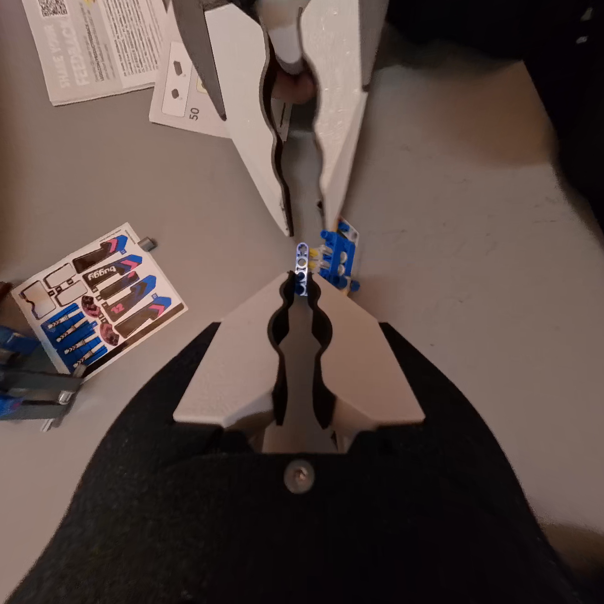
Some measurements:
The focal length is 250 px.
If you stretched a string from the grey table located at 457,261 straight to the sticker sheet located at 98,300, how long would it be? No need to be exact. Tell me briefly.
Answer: ~10 inches
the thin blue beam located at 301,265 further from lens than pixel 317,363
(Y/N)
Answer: Y.
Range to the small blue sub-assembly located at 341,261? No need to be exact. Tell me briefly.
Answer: I'd estimate 6 inches.
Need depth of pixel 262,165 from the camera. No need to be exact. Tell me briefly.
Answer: 5 inches or so.
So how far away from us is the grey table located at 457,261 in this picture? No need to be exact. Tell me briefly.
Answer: 7 inches from the camera.
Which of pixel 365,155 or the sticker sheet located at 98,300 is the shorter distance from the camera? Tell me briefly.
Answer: Looks like the sticker sheet located at 98,300.
